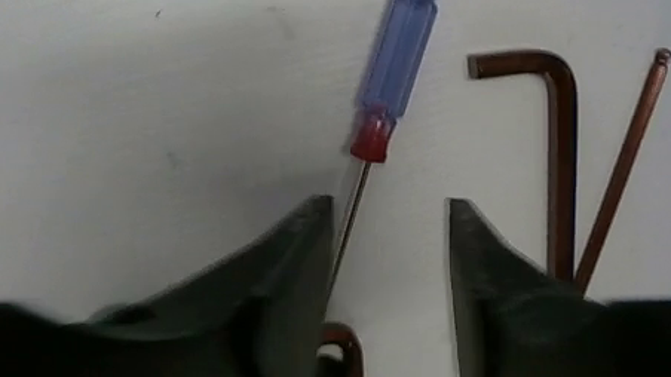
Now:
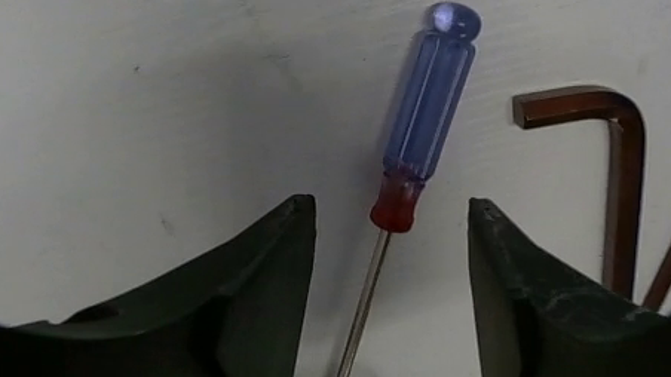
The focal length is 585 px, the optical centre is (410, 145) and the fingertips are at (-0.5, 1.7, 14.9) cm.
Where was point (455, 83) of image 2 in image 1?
[421, 37]
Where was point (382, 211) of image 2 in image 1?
[361, 145]
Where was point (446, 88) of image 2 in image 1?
[413, 41]
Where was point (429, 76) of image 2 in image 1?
[400, 28]
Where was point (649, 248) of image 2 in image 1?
[586, 198]
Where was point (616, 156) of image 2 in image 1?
[553, 109]
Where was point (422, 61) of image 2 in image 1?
[394, 16]
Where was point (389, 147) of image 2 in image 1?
[367, 90]
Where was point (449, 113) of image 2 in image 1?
[416, 62]
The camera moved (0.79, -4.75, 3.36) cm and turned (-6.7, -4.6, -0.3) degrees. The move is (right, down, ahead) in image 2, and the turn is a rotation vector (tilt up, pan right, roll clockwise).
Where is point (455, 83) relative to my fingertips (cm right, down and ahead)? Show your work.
In image 1: (421, 37)
Lens distortion: small
Without the rotation = (421, 37) rotated by (6.7, 4.6, 0.3) degrees = (470, -36)
Parallax in y = -36 - 83 = -119 px
Pixels from centre = -36 - 145 = -181 px
Depth = (focal length * move down - pixels from centre * move ahead) / parallax = (585 * (-4.75) - (-181) * 3.36) / (-119) = (-2778.75 - (-608.16)) / (-119) = -2170.59 / (-119) = 18.2 cm
Right of the camera = (x - centre x) * depth / focal length = (455 - 410) * 18.2 / 585 = 1.4 cm
Down from the camera = (y - centre y) * depth / focal length = (83 - 145) * 18.2 / 585 = -1.9 cm
From the fingertips = (right, down, depth) - fingertips = (1.4, -1.9, 18.2) - (-0.5, 1.7, 14.9) = (1.9, -3.6, 3.3) cm
Is that point where the fingertips would close? no
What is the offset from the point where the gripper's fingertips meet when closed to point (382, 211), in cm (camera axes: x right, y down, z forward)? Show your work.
In image 1: (361, 145)
Lens distortion: small
Without the rotation = (361, 145) rotated by (6.7, 4.6, 0.3) degrees = (408, 76)
Parallax in y = 76 - 211 = -135 px
Pixels from centre = 76 - 145 = -69 px
Depth = (focal length * move down - pixels from centre * move ahead) / parallax = (585 * (-4.75) - (-69) * 3.36) / (-135) = (-2778.75 - (-231.84)) / (-135) = -2546.91 / (-135) = 18.9 cm
Right of the camera = (x - centre x) * depth / focal length = (382 - 410) * 18.9 / 585 = -0.9 cm
Down from the camera = (y - centre y) * depth / focal length = (211 - 145) * 18.9 / 585 = 2.1 cm
From the fingertips = (right, down, depth) - fingertips = (-0.9, 2.1, 18.9) - (-0.5, 1.7, 14.9) = (-0.4, 0.4, 4.0) cm
Is that point where the fingertips would close? no
